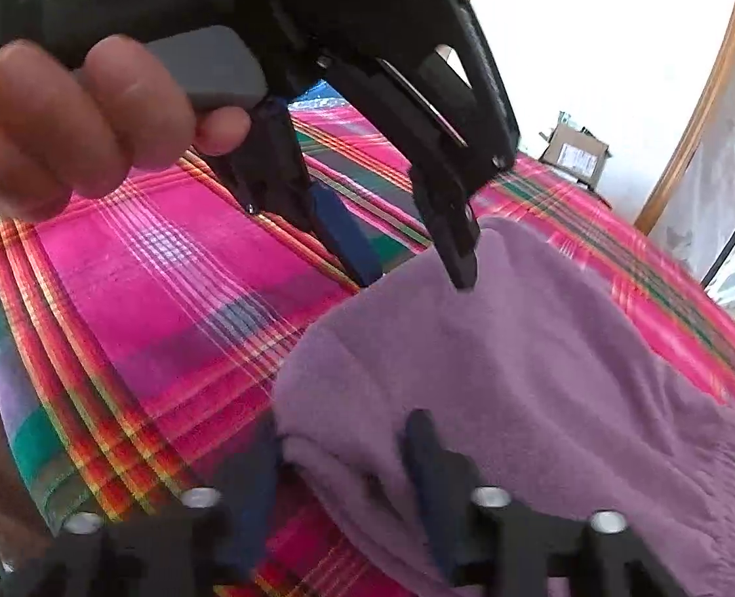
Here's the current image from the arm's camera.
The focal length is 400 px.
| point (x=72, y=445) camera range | 9.7cm |
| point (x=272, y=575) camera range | 9.1cm |
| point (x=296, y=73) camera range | 10.1cm |
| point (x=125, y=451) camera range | 10.4cm |
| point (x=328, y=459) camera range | 10.6cm |
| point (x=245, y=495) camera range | 7.5cm |
